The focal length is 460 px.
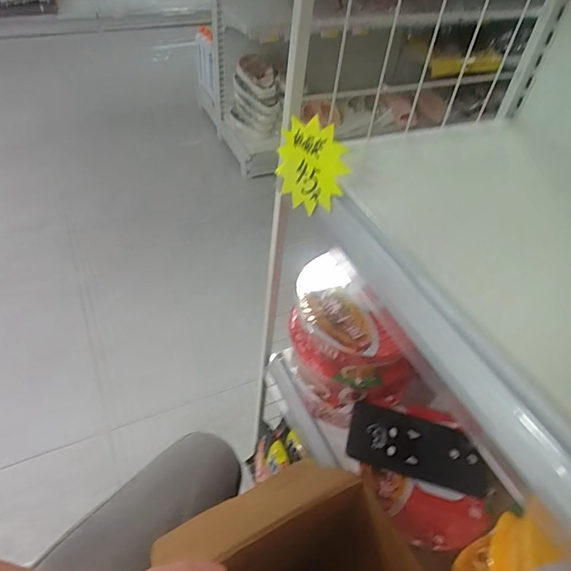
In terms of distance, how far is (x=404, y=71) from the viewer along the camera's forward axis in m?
0.475

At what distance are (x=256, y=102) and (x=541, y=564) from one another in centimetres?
175.7

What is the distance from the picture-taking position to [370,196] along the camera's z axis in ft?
1.341

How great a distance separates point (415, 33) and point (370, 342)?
31.6 centimetres

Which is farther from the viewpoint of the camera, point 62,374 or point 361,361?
point 62,374

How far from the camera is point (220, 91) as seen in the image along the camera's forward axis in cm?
203.4

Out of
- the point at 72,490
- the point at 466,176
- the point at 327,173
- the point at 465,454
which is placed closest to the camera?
the point at 327,173

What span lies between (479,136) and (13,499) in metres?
1.201

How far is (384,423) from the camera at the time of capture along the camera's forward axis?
21.92 inches

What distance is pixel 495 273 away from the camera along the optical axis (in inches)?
16.88

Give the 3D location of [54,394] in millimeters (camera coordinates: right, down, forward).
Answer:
(-656, 310, 1295)

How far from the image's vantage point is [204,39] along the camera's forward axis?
7.093 ft

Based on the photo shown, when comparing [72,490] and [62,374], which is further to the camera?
[62,374]

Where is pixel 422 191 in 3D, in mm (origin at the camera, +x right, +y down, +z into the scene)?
(135, -92, 449)

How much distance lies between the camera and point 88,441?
1131 millimetres

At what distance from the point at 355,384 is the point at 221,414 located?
737 mm

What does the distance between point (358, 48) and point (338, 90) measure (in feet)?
0.131

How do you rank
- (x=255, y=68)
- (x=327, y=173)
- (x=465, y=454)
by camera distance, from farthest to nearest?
(x=255, y=68), (x=465, y=454), (x=327, y=173)

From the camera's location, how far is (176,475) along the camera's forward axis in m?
0.562

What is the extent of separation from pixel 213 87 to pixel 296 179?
1873 mm

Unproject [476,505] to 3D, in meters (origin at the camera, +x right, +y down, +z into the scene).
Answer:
(0.215, 0.247, 0.512)

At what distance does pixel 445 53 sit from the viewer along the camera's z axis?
18.81 inches

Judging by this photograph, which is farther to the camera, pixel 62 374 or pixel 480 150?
pixel 62 374
